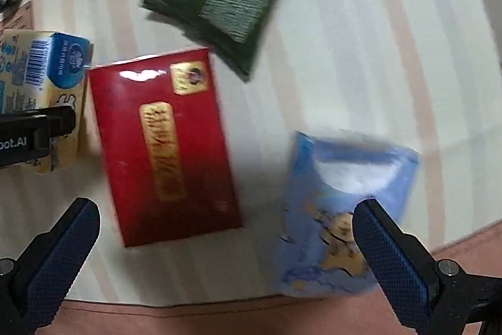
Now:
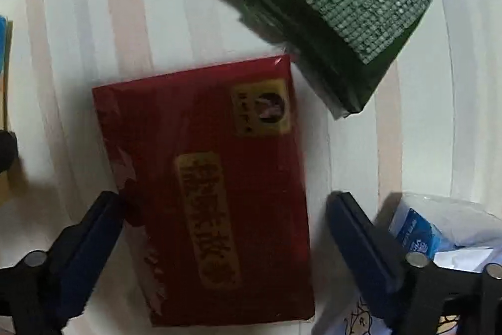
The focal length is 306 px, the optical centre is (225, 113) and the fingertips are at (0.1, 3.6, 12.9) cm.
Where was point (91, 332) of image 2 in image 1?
[107, 275]
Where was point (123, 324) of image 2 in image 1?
[128, 261]
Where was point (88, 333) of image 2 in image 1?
[104, 277]
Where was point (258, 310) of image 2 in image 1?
[200, 219]
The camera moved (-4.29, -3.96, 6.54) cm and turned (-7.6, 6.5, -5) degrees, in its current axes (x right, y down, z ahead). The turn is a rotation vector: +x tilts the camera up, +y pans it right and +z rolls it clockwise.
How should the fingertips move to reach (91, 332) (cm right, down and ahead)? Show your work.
Same point in image 1: (107, 275)
Lens distortion: too large to triangulate
Depth: about 12.7 cm
Right of the camera: about -7.6 cm
Down from the camera: about 12.3 cm
From the fingertips = (right, down, depth) - fingertips = (-7.6, 12.3, 12.7) - (0.1, 3.6, 12.9) = (-7.7, 8.7, -0.2) cm
Would closing now pinch that exact spot? no
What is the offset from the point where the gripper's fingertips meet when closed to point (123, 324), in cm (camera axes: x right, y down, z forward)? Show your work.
Same point in image 1: (128, 261)
Lens distortion: too large to triangulate
Depth: about 12.3 cm
Right of the camera: about -5.3 cm
Down from the camera: about 10.9 cm
From the fingertips = (right, down, depth) - fingertips = (-5.3, 10.9, 12.3) - (0.1, 3.6, 12.9) = (-5.4, 7.3, -0.6) cm
Would closing now pinch that exact spot? no
